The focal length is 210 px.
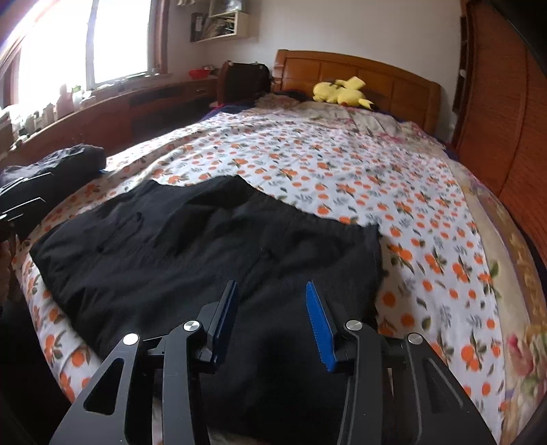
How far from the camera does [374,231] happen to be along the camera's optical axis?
308 mm

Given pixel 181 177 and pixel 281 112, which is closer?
pixel 181 177

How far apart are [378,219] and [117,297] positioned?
0.43 metres

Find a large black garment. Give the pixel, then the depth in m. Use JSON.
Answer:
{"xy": [188, 246], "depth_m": 0.243}

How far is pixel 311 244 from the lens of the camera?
0.28m

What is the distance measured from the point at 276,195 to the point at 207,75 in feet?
6.79

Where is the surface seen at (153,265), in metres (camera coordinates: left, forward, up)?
(0.145, 0.222, -0.039)

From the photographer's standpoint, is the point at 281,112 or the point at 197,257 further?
the point at 281,112

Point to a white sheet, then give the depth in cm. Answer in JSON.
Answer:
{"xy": [342, 178], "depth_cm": 48.7}

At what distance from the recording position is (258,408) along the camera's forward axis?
0.11m

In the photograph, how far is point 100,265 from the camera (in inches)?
8.15

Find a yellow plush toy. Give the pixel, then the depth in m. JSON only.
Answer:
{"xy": [342, 91], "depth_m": 1.302}

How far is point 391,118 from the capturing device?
3.852 feet

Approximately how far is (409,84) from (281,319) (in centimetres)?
199.6

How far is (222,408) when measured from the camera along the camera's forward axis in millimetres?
112

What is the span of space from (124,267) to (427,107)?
208.4cm

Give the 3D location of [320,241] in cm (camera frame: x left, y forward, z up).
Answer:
(-6.5, 29.0, -1.2)

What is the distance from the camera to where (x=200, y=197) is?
308 millimetres

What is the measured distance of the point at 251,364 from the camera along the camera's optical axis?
0.461 feet

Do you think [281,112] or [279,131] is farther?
[281,112]
